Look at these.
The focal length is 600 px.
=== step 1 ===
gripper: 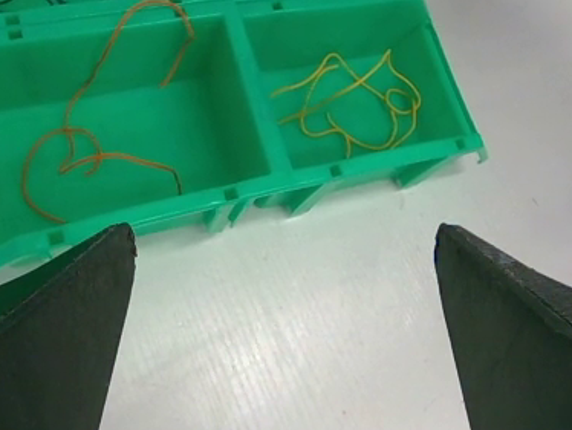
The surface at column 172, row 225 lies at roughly 378 mm from the camera.
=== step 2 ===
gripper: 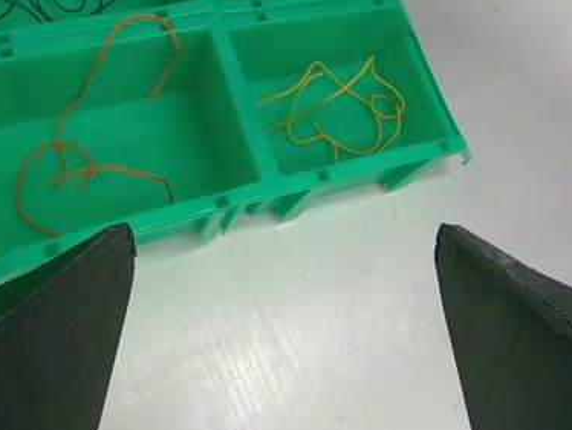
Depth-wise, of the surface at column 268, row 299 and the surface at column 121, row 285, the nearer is the surface at column 121, row 285.
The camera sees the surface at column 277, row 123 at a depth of 436 mm.
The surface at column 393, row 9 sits 403 mm from the camera.
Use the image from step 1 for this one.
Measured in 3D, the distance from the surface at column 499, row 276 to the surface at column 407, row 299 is 317 mm.
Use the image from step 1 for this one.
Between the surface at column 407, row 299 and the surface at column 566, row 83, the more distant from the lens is the surface at column 566, row 83.
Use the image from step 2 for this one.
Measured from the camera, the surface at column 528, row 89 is 523 mm away.
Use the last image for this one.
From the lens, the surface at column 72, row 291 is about 111 mm away.
